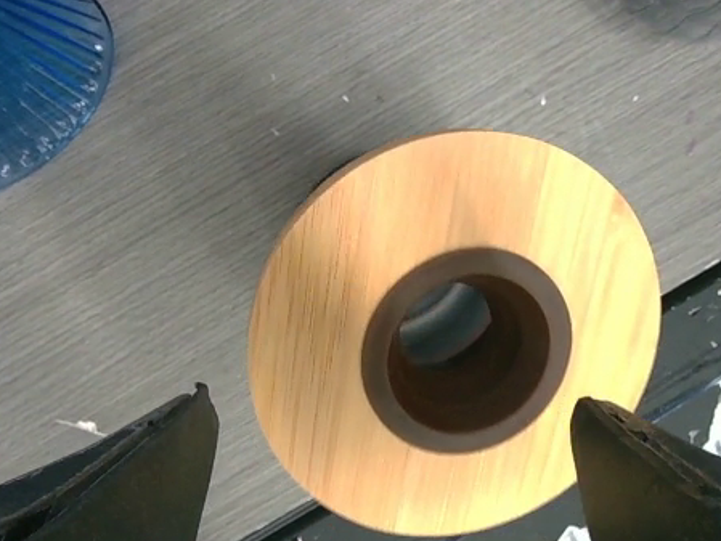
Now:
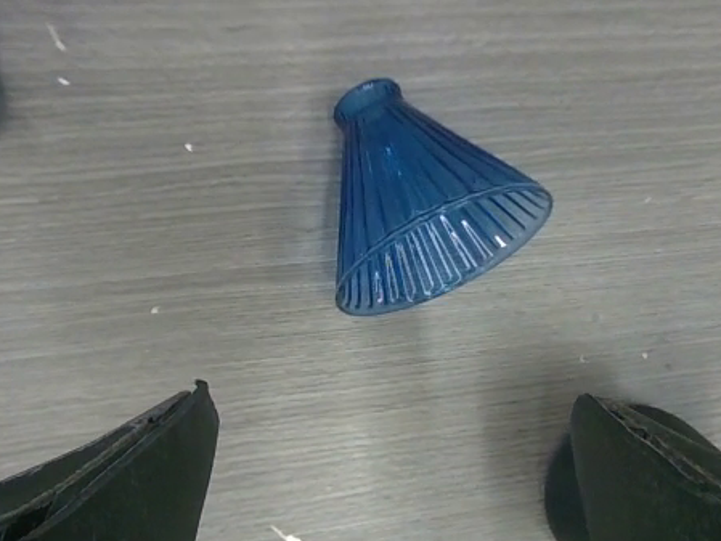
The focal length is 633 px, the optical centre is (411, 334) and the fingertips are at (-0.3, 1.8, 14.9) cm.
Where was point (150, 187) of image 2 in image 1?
out of view
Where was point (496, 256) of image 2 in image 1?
[100, 80]
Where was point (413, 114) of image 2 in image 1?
out of view
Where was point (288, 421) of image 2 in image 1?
[6, 323]
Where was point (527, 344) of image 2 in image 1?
[206, 142]
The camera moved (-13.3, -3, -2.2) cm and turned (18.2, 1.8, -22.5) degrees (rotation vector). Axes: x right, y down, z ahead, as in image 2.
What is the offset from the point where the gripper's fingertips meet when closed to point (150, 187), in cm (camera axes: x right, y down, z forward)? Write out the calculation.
Same point in image 1: out of view, so can't triangulate
Estimated depth ≈ 27.1 cm
Right of the camera ≈ -11.3 cm
Down from the camera ≈ -6.4 cm
From the fingertips = (right, down, depth) - fingertips = (-11.3, -6.4, 27.1) - (-0.3, 1.8, 14.9) = (-11.0, -8.2, 12.2) cm
Between the fingers? no
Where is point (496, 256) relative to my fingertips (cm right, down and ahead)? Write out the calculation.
Same point in image 1: (100, 80)
Lens distortion: small
Corrected for the turn = (100, 80) rotated by (-18.2, -1.8, 22.5) degrees = (181, 195)
Parallax in x = 181 - 496 = -315 px
Pixels from centre = 181 - 411 = -230 px
Depth = (focal length × move right - pixels from centre × move ahead) / parallax = (633 × (-13.3) - (-230) × (-2.2)) / (-315) = (-8418.9 - 506) / (-315) = -8924.9 / (-315) = 28.3 cm
Right of the camera = (x - centre x) × depth / focal length = (496 - 411) × 28.3 / 633 = 3.8 cm
Down from the camera = (y - centre y) × depth / focal length = (256 - 334) × 28.3 / 633 = -3.5 cm
From the fingertips = (right, down, depth) - fingertips = (3.8, -3.5, 28.3) - (-0.3, 1.8, 14.9) = (4.1, -5.3, 13.4) cm
Between the fingers? no
